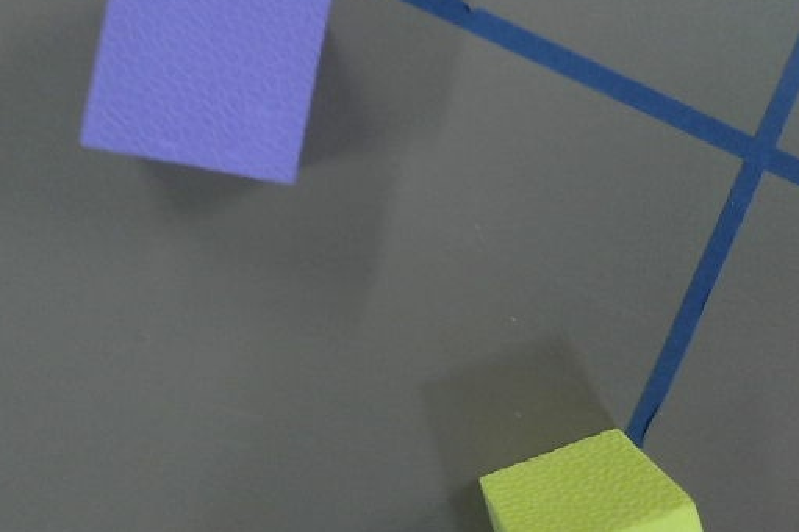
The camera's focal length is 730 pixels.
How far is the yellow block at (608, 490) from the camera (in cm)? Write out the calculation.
Real size ≈ 7.4 cm
Edges: (482, 490), (684, 490)
Size in pixels = 684 − 482 = 202 px
Depth = focal length × real size ÷ size in pixels = 730 × 7.4 ÷ 202 = 26.7 cm
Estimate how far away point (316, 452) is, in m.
0.282
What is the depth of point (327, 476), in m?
0.283
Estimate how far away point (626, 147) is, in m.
0.287
